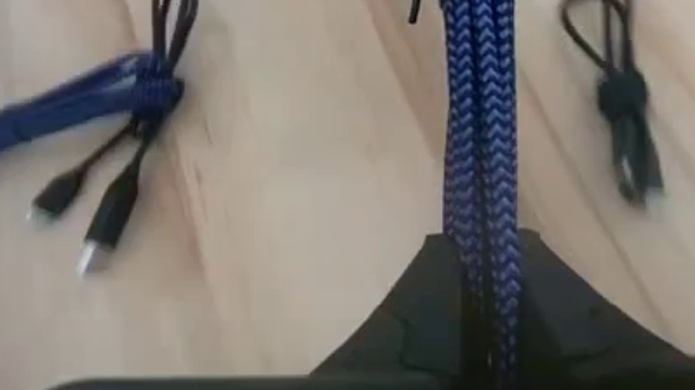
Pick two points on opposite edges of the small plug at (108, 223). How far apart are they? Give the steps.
True span ≈ 5.4 cm
Edges: (86, 274), (135, 164)
Apparent span = √((135 − 86)² + (274 − 164)²) = 120 px
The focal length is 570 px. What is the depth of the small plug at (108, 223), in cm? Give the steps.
Depth = focal length × true span ÷ apparent span = 570 × 5.4 ÷ 120 = 25.6 cm
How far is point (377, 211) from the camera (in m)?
0.241
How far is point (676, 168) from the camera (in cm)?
22.8
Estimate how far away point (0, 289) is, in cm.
25.5
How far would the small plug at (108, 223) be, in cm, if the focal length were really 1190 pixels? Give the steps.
Depth = focal length × true span ÷ apparent span = 1190 × 5.4 ÷ 120 = 53.5 cm
